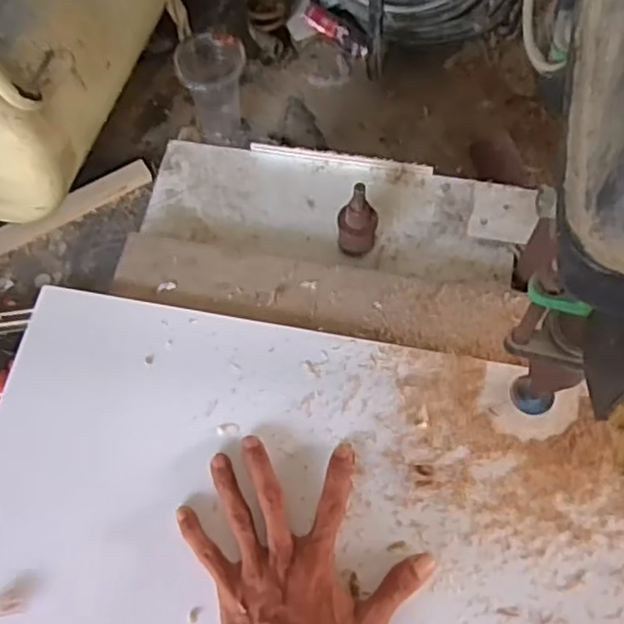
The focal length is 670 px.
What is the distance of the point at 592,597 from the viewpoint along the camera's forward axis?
46.6cm

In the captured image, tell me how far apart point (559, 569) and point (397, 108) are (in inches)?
27.59

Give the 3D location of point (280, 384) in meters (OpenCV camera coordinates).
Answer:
(-0.026, 0.062, 0.547)

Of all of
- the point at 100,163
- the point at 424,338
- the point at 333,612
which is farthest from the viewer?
the point at 100,163

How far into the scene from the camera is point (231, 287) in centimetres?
59.8

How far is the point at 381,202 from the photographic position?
2.164ft

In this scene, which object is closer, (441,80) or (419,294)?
(419,294)

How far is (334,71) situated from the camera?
103.4cm

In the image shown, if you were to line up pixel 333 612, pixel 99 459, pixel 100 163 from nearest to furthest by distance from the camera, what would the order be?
pixel 333 612, pixel 99 459, pixel 100 163

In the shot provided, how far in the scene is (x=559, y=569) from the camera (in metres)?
0.475

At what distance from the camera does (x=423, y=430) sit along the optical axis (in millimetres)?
525

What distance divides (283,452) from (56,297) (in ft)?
0.776

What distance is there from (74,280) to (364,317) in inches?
18.85

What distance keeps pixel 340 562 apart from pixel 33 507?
0.240 meters

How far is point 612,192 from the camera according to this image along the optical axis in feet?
0.772

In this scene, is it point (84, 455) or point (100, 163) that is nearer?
point (84, 455)

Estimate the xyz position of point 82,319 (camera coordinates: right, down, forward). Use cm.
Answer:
(-19.5, 0.8, 56.4)

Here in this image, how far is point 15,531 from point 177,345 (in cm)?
19.4

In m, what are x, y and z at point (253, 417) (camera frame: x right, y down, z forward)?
(-0.048, 0.087, 0.536)

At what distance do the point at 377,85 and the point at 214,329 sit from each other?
57.3 centimetres

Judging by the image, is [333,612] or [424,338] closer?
[333,612]

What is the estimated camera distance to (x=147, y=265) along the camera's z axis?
2.002ft

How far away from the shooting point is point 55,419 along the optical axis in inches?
20.81
